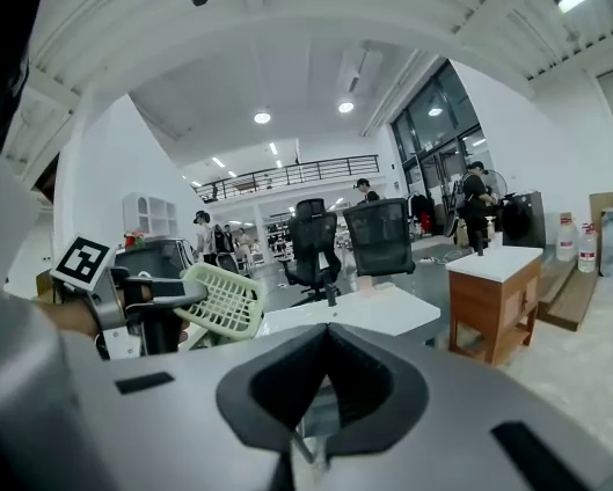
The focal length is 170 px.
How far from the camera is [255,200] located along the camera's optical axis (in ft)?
20.587

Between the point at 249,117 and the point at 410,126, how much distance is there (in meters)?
5.612

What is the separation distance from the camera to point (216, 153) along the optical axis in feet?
20.257

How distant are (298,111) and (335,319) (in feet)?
23.742

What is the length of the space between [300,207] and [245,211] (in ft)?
17.734

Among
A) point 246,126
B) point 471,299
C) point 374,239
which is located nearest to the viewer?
point 471,299

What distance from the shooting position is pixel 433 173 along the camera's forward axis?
405.9cm

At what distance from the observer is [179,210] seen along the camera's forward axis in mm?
3057

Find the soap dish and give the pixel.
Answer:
(225, 299)

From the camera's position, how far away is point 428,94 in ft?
10.524

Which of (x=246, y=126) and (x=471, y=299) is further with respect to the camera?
(x=246, y=126)

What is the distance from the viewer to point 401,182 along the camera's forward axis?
5.315 m

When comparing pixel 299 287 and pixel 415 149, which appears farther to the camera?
pixel 415 149

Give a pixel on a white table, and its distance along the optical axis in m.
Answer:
(359, 312), 0.713 m

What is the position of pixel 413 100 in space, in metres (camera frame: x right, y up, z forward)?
(3.224, 4.589, 3.806)

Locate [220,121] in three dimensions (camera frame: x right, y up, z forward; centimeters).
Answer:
(-319.8, 439.0, 517.6)

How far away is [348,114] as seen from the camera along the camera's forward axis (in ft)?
18.222

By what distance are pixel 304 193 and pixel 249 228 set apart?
2490 mm

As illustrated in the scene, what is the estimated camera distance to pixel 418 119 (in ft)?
13.004
